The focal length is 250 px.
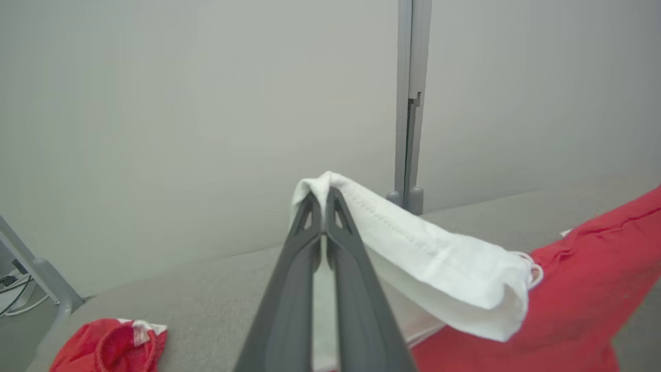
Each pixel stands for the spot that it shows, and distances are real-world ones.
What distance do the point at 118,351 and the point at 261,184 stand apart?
1.372ft

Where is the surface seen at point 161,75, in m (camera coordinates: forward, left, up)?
(0.479, 0.329, 0.205)

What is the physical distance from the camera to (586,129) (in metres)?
0.715

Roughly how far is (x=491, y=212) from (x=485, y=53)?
1.247 feet

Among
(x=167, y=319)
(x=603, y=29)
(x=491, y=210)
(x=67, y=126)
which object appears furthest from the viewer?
(x=603, y=29)

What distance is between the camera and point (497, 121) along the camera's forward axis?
65.5 centimetres

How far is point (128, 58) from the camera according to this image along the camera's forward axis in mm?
455

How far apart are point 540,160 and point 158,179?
1045mm

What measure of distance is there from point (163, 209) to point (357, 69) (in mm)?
568

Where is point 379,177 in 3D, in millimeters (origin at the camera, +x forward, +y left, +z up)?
(678, -129, 8)

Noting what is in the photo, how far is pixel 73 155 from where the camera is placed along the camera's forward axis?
20.51 inches

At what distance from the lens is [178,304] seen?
1.083 feet

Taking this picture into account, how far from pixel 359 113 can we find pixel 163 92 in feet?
1.341

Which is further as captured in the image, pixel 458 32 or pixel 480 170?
pixel 480 170

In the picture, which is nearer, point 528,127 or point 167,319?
point 167,319

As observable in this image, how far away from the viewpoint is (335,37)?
0.498 m

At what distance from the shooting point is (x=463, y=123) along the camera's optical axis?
642mm

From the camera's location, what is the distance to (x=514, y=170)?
0.745 metres

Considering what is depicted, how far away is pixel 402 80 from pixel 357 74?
107mm

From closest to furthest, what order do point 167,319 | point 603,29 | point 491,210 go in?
point 167,319
point 491,210
point 603,29

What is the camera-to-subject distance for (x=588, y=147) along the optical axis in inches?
29.50

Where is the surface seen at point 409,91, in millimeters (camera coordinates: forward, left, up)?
(587, -183, 209)

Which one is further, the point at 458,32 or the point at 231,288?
the point at 458,32
